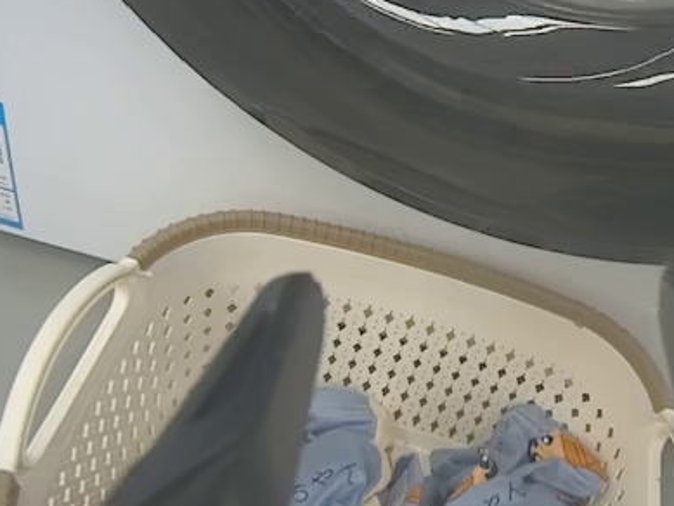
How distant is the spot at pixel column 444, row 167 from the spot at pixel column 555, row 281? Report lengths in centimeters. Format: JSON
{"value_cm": 13.5}
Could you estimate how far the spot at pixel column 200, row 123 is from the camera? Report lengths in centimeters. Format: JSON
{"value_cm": 47.5}
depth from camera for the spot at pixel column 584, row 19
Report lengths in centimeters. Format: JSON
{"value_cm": 34.5}
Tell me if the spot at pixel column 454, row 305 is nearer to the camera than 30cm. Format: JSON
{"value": false}
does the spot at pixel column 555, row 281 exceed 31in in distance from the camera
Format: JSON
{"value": false}
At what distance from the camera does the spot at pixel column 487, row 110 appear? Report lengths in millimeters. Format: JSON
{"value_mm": 374}
